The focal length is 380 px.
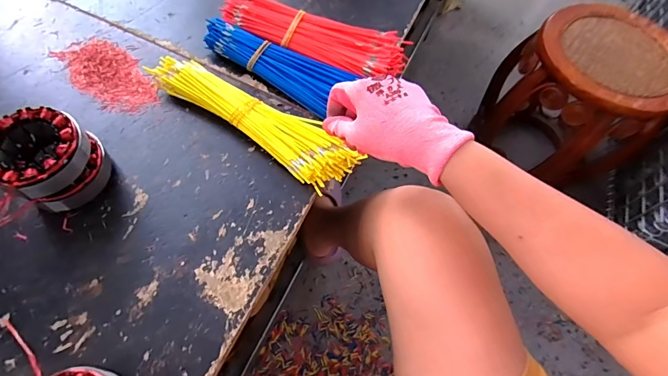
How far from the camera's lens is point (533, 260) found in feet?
1.018

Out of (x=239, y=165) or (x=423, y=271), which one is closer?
(x=423, y=271)

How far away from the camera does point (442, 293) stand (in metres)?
0.369

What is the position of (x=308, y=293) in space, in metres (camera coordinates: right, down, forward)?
(-0.066, 0.255, 0.914)

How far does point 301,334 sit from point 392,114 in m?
0.690

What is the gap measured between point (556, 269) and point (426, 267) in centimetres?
10.8

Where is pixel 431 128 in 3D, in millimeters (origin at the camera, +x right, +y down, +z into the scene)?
(77, -48, 316)

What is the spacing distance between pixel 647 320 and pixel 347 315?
0.687m

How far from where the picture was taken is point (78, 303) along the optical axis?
335 millimetres

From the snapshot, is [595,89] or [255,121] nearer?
[255,121]

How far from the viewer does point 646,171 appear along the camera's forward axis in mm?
930

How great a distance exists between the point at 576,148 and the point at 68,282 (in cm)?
99.5

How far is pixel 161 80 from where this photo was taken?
430 millimetres

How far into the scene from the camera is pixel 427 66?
1281 mm

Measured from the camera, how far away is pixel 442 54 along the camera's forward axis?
4.347 feet

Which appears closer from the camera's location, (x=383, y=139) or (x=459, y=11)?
(x=383, y=139)

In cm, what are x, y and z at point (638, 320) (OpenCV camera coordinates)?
(20.3, 8.9, 27.8)

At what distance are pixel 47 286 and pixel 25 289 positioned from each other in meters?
0.021

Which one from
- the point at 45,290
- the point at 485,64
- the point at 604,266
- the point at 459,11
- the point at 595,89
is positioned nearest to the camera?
the point at 604,266

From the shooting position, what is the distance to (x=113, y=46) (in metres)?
0.471

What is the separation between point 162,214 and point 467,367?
1.101 ft

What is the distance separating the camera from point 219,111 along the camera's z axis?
0.426m

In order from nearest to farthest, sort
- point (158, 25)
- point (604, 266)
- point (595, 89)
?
1. point (604, 266)
2. point (158, 25)
3. point (595, 89)
